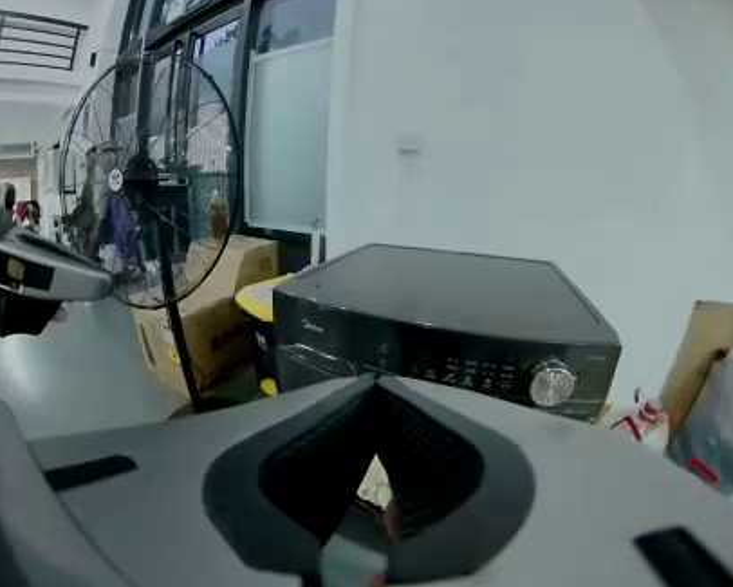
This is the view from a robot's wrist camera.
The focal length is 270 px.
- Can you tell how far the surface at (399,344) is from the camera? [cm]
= 41.4
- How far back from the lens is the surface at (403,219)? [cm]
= 111.0
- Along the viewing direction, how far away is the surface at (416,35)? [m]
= 0.803
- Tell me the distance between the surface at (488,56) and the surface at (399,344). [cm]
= 110.1
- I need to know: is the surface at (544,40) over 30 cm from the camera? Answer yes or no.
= Yes.
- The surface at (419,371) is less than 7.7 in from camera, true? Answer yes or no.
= No.
